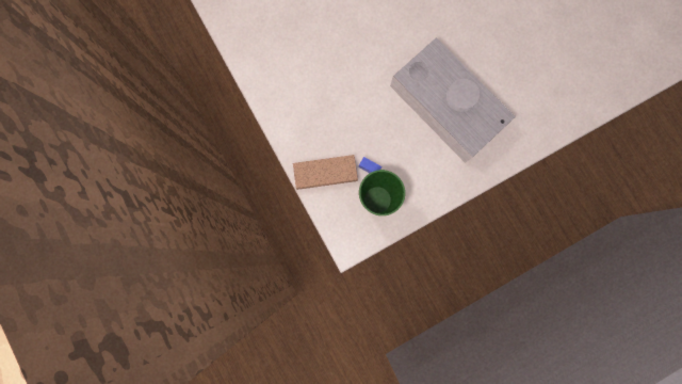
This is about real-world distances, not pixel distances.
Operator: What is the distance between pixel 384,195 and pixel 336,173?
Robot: 98 mm.
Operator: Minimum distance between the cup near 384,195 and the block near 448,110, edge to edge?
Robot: 134 mm.
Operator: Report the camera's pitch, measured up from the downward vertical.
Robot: 8°.
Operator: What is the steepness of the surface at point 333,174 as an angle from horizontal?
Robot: 0°.
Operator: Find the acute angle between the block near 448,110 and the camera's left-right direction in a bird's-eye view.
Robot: 47°.
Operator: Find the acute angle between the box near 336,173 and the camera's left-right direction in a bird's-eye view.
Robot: 8°.
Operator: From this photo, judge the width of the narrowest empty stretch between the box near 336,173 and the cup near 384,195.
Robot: 21 mm.
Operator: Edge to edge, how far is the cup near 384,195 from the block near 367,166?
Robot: 13 mm.
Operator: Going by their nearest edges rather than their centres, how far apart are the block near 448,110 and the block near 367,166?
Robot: 123 mm.
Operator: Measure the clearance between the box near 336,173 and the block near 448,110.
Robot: 145 mm.
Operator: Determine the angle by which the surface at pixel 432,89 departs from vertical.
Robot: 90°.
